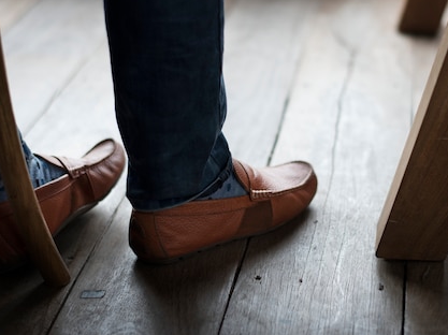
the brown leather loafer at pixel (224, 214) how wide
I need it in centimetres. 11.5 cm
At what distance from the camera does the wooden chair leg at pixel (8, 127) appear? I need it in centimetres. 156.9 cm
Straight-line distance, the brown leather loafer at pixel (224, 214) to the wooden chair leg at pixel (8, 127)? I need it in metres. 0.359 m
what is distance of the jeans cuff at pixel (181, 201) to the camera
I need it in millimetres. 1721 mm
